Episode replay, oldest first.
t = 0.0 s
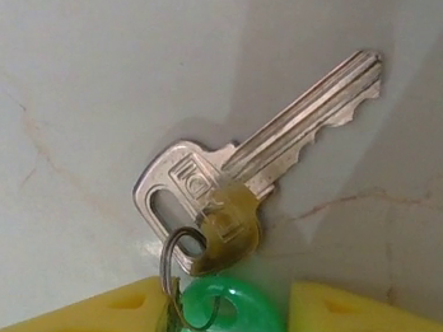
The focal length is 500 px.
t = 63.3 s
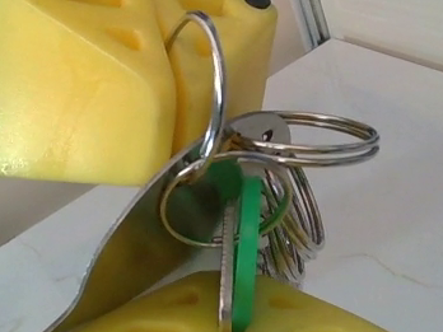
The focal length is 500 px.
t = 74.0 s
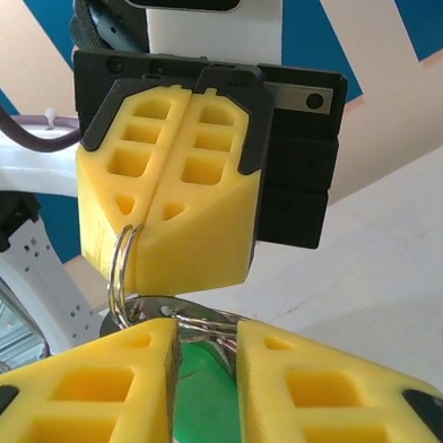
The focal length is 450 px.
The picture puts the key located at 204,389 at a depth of 10.1 cm.
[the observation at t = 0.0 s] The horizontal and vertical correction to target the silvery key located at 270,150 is 0.6 cm right and 2.9 cm up.
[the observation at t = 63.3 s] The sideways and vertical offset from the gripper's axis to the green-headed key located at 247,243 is 0.1 cm right and 2.6 cm up.
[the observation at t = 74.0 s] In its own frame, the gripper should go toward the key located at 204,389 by 0.1 cm left and 1.6 cm down.
